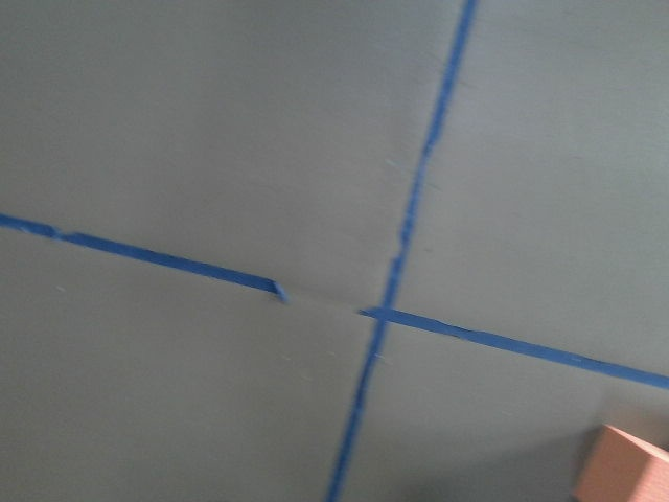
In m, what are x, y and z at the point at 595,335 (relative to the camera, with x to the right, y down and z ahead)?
(0.202, 0.067, 0.376)

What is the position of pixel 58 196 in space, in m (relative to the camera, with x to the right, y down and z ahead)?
(-0.221, -0.042, 0.384)

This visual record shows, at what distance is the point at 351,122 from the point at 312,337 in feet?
0.562

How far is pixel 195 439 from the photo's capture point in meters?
0.379

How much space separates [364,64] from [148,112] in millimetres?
174

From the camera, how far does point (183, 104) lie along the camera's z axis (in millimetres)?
382

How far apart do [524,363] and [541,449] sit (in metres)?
0.068

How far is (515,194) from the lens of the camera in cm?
37.7

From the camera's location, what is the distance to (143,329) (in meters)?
0.381

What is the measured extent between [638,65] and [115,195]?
0.423 meters

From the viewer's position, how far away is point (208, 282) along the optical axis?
38.1cm

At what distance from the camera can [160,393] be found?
0.380 m

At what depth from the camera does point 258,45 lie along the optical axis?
38.1 cm

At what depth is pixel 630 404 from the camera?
375 millimetres

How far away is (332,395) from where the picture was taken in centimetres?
37.8

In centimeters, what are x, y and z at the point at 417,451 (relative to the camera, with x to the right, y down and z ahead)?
(6.4, 15.7, 37.7)

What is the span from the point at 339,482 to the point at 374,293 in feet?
0.493

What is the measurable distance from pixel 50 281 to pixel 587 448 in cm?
44.2
